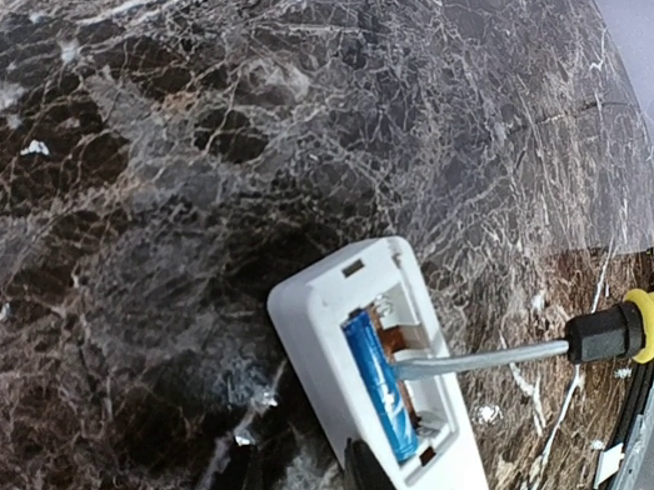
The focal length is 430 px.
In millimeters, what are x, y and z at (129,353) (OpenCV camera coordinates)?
(-42, 24, 83)

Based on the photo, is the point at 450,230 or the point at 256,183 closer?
the point at 256,183

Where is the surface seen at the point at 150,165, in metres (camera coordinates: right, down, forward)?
(-0.040, -0.018, 0.091)

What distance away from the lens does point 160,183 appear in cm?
9.2

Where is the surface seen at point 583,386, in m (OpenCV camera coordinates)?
(0.154, 0.085, 0.217)

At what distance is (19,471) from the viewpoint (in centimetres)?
6.5

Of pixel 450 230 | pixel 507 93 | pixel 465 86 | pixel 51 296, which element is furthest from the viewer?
pixel 507 93

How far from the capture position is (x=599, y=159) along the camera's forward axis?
27.5 centimetres

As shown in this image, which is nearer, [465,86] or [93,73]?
[93,73]

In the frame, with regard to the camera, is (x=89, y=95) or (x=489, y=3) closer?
(x=89, y=95)

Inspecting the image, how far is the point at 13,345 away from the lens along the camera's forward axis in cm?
6.9

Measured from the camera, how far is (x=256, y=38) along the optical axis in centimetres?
11.1

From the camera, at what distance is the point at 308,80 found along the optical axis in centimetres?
12.0

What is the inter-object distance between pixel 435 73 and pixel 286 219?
0.095m

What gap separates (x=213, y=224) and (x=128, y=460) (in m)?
0.059

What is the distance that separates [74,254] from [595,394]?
0.952ft

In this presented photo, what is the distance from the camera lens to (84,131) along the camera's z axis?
8.2cm

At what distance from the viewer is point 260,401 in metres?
0.100

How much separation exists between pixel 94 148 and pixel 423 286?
0.085 m

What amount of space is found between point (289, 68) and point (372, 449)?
0.104 metres

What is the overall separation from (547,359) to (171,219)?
0.184 m

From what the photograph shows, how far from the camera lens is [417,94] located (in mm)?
149

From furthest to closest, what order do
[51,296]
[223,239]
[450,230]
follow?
[450,230] → [223,239] → [51,296]
